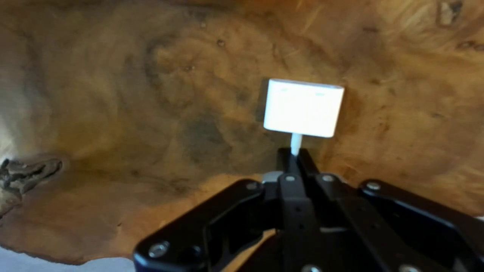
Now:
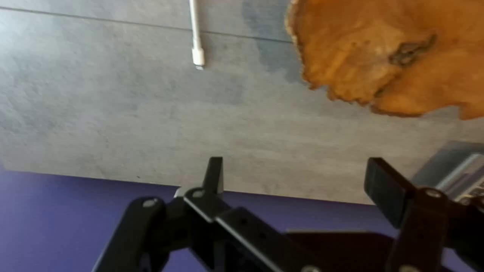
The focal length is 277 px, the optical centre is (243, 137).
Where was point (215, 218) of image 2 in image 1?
on the gripper
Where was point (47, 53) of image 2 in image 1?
out of view
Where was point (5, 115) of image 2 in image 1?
out of view
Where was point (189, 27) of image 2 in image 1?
out of view
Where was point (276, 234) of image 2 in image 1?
on the gripper
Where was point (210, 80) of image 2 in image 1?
out of view
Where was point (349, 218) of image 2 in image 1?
out of view
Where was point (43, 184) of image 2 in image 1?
out of view
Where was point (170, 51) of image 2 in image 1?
out of view
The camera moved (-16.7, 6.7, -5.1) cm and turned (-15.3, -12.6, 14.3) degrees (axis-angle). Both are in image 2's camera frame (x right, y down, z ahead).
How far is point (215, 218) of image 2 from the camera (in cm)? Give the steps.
Same point in image 1: it moves with the camera, so can't triangulate
Depth ≈ 9.4 cm
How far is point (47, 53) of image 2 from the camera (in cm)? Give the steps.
Same point in image 1: out of view, so can't triangulate
Depth ≈ 26.4 cm
